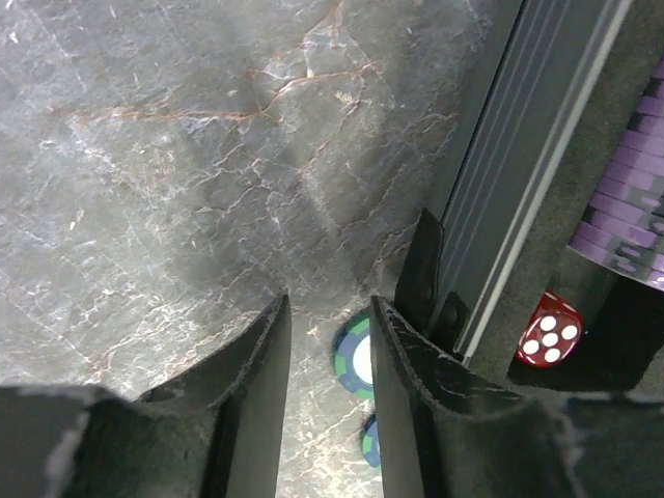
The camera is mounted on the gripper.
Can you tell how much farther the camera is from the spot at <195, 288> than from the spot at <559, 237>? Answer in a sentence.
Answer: The depth offset of the spot at <195, 288> relative to the spot at <559, 237> is 1.9 inches.
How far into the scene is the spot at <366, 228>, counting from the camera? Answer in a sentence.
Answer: Seen from the camera, the spot at <366, 228> lies at a depth of 5.7 inches.
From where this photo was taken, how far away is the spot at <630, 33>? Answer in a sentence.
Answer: The distance between the camera and the spot at <630, 33> comes out to 3.2 inches.
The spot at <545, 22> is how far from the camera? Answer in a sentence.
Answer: The camera sees the spot at <545, 22> at a depth of 3.7 inches.
